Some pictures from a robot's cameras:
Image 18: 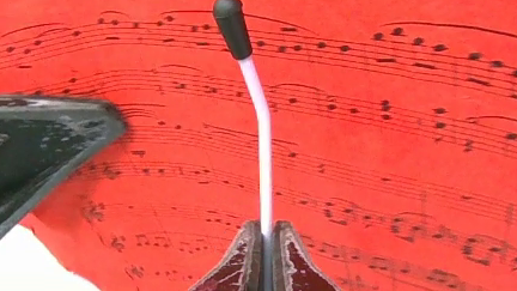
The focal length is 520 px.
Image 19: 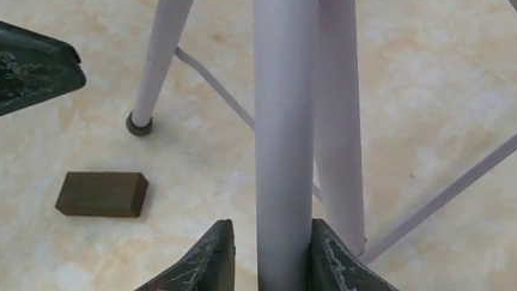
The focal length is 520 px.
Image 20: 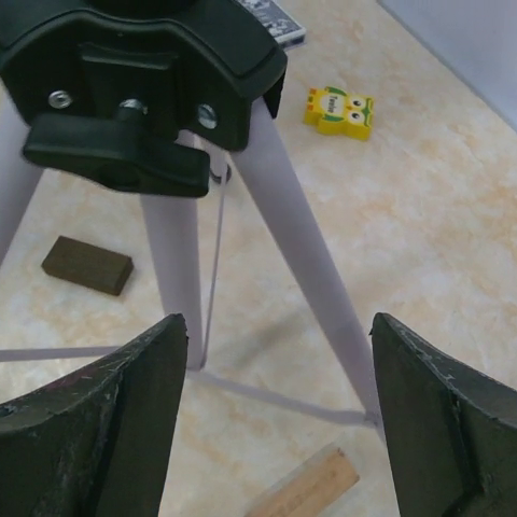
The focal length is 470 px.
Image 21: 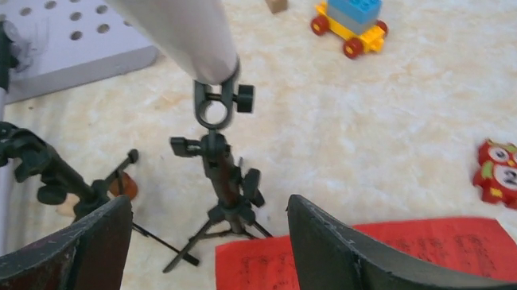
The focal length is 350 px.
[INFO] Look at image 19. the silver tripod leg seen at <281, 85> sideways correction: 4 mm to the right
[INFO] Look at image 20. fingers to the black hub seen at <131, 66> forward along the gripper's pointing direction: 6 mm
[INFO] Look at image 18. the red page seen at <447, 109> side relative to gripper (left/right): Right
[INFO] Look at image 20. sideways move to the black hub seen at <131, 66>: 27 mm to the left
